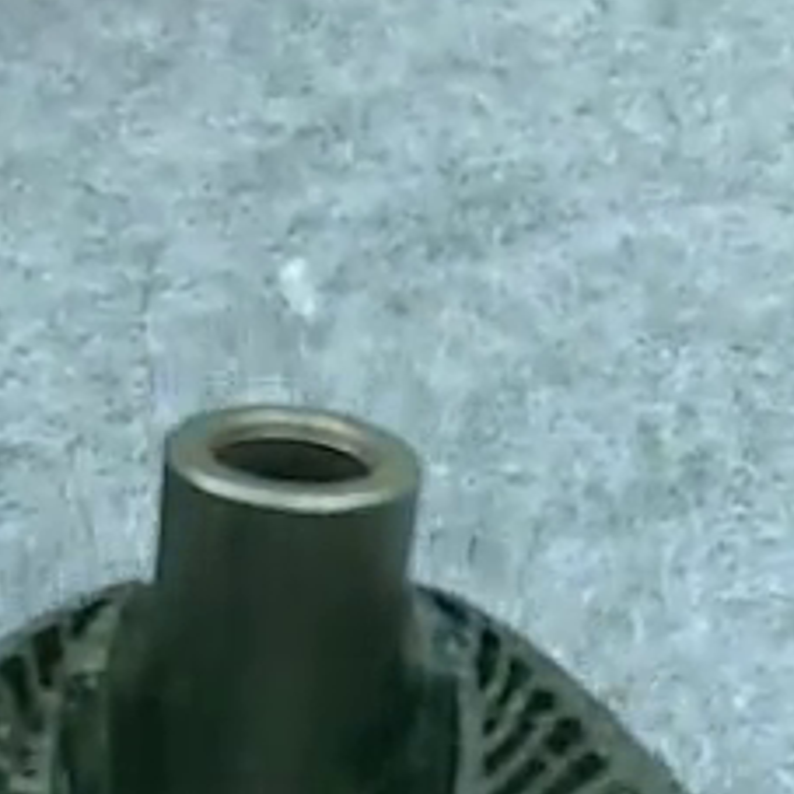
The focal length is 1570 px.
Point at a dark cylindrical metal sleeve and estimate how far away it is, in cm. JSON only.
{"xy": [278, 645], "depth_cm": 10.4}
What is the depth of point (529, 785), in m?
0.10
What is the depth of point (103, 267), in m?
0.22
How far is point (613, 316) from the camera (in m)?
0.22
